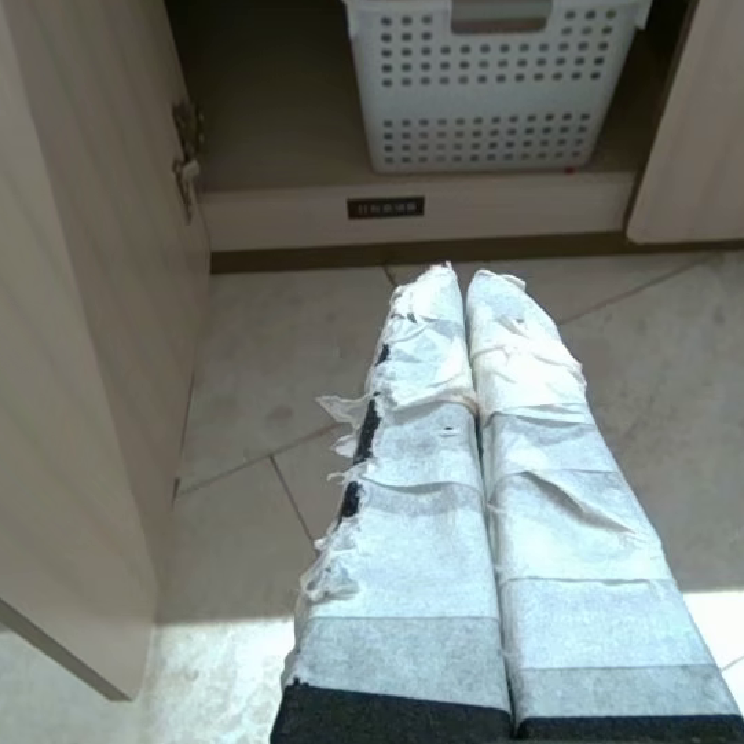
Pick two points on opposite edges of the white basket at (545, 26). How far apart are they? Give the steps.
Physical size ~ 24.7 cm
Endpoints: (355, 64), (649, 6)
Size in pixels = sqrt((649 - 355)**2 + (64 - 6)**2) = 300 px
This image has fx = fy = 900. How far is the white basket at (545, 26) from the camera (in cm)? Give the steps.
Distance = focal length * physical size / size in pixels = 900 * 24.7 / 300 = 74.1 cm
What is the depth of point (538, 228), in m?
0.881
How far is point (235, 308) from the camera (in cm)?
89.8
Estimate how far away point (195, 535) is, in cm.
77.4
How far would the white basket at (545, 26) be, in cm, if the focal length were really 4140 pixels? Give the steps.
Distance = focal length * physical size / size in pixels = 4140 * 24.7 / 300 = 340.9 cm
